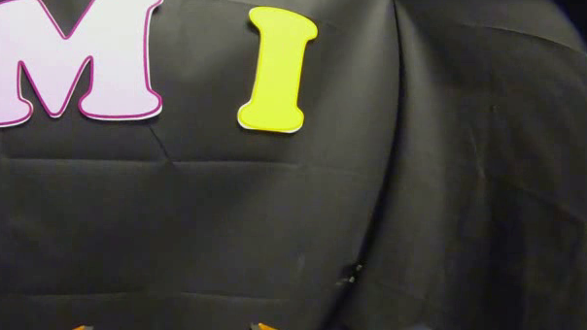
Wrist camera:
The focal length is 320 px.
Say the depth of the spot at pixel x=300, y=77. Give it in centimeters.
66.5 cm or so.
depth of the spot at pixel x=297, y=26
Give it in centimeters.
The depth is 64.9 cm.
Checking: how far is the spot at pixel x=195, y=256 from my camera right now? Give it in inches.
The camera is 23.2 in from the spot at pixel x=195, y=256.
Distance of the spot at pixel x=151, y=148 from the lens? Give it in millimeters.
Estimated at 525 mm.
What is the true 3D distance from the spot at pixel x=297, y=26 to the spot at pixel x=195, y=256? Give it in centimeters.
Best guess: 60.6 cm.
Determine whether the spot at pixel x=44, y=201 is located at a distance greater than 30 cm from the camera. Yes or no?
Yes
